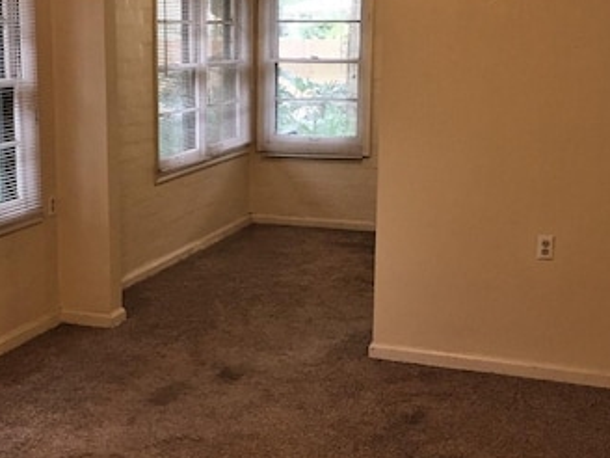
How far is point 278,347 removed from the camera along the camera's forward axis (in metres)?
4.71

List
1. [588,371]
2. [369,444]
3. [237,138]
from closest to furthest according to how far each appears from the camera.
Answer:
[369,444]
[588,371]
[237,138]

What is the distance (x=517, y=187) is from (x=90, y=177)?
2.12 meters

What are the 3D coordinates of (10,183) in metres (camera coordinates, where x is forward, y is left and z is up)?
(4.54, 1.43, 0.22)

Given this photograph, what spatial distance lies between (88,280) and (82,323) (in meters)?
0.24

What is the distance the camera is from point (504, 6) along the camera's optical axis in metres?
4.13

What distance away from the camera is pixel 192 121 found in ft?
22.1

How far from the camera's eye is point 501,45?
416cm

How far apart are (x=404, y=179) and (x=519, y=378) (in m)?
1.03

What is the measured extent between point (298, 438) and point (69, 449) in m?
0.86

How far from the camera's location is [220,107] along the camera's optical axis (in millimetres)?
7133

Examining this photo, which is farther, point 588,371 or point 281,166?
point 281,166

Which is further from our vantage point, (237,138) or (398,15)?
(237,138)

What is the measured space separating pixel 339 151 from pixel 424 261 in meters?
3.25

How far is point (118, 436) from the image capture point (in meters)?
3.64

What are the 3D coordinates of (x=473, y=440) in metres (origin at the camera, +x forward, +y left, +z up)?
(3.71, -0.63, -0.80)

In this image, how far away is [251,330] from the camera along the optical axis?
16.3ft

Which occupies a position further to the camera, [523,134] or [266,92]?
[266,92]

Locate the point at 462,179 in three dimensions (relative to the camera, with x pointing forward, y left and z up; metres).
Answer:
(4.32, -0.69, 0.22)

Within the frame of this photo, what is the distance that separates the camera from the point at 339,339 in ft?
15.9

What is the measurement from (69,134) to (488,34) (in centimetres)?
212

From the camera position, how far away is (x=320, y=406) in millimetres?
3984

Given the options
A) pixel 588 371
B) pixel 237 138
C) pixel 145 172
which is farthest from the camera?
pixel 237 138
